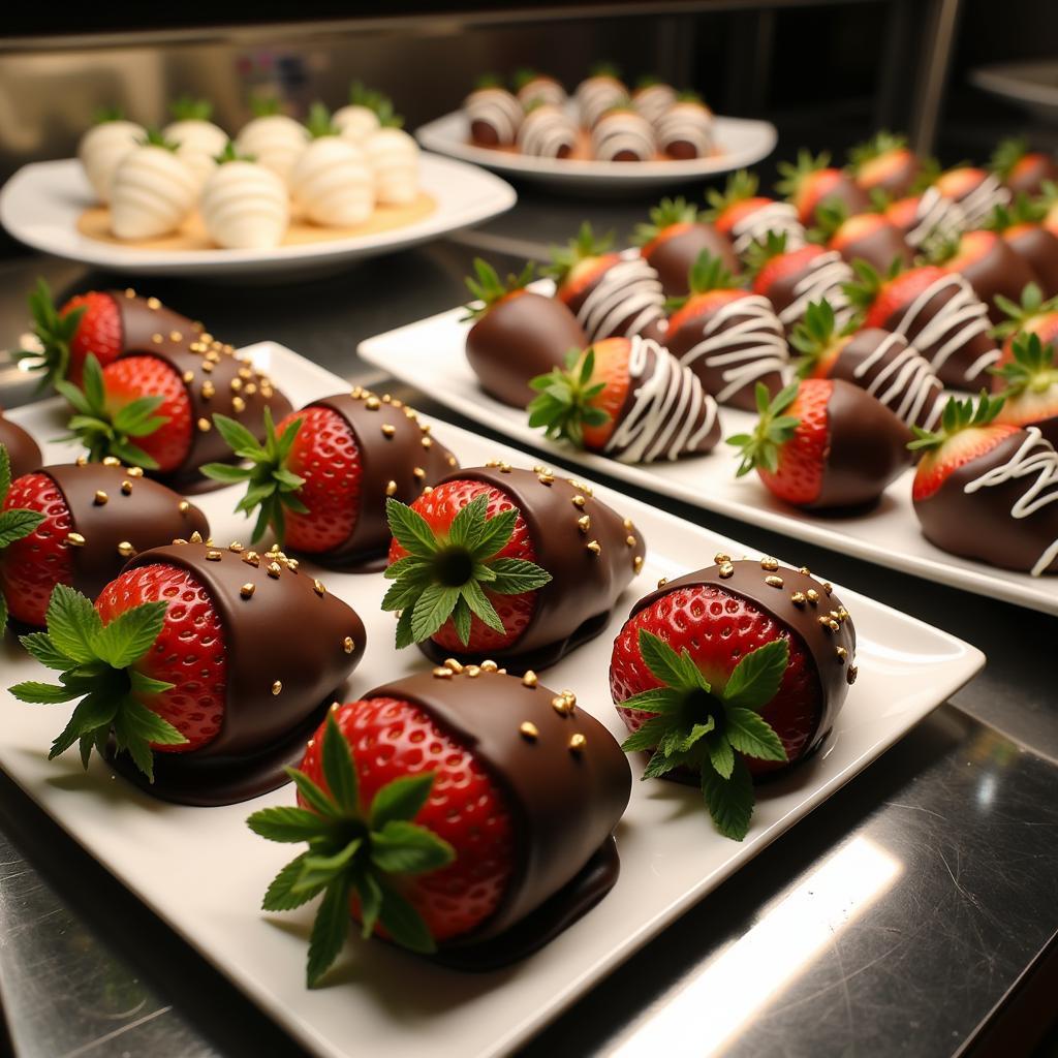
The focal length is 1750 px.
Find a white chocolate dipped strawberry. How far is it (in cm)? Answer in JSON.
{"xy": [332, 177], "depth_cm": 84.3}
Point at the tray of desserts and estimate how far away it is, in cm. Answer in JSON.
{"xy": [597, 131], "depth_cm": 103.2}
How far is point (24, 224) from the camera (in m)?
0.82
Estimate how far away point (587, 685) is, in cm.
55.2
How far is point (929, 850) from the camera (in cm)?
51.0
